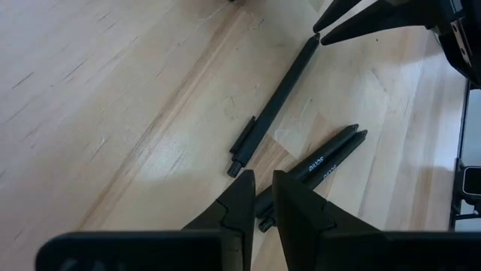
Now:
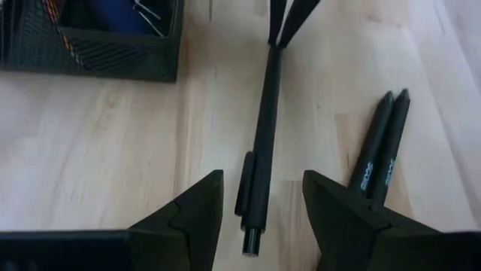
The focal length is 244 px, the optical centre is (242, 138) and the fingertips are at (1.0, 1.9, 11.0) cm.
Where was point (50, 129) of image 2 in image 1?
out of view
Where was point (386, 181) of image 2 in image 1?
[324, 175]
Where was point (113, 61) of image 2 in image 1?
out of view
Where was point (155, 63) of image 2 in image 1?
out of view
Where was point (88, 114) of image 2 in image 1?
out of view
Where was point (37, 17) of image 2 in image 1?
out of view
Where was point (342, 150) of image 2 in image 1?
[309, 138]
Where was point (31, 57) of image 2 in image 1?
out of view
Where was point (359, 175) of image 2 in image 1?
[312, 160]
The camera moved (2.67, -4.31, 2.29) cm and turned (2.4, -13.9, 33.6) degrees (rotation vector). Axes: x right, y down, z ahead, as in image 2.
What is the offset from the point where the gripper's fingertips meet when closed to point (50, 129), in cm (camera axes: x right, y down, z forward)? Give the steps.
Same point in image 1: out of view, so can't triangulate
Depth by eye: about 13.2 cm
Right of the camera = (x - centre x) * depth / focal length = (50 - 242) * 13.2 / 244 = -10.4 cm
Down from the camera = (y - centre y) * depth / focal length = (129 - 138) * 13.2 / 244 = -0.5 cm
Offset = (right, down, depth) - fingertips = (-10.4, -0.5, 13.2) - (1.0, 1.9, 11.0) = (-11.4, -2.4, 2.2) cm
Would closing now pinch that exact spot? no
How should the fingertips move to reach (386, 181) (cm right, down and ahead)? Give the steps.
Same point in image 1: (324, 175)
Lens distortion: small
With the camera's turn undone = (324, 175) rotated by (-2.4, 13.9, -33.6) degrees = (406, 113)
Shift in y = 113 - 181 = -68 px
Pixels from centre = 113 - 138 = -25 px
Depth = (focal length * move down - pixels from centre * move ahead) / shift = (244 * (-4.31) - (-25) * 2.29) / (-68) = (-1051.64 - (-57.25)) / (-68) = -994.39 / (-68) = 14.6 cm
Right of the camera = (x - centre x) * depth / focal length = (386 - 242) * 14.6 / 244 = 8.6 cm
Down from the camera = (y - centre y) * depth / focal length = (181 - 138) * 14.6 / 244 = 2.6 cm
Offset = (right, down, depth) - fingertips = (8.6, 2.6, 14.6) - (1.0, 1.9, 11.0) = (7.6, 0.7, 3.6) cm
Would closing now pinch that exact spot? no
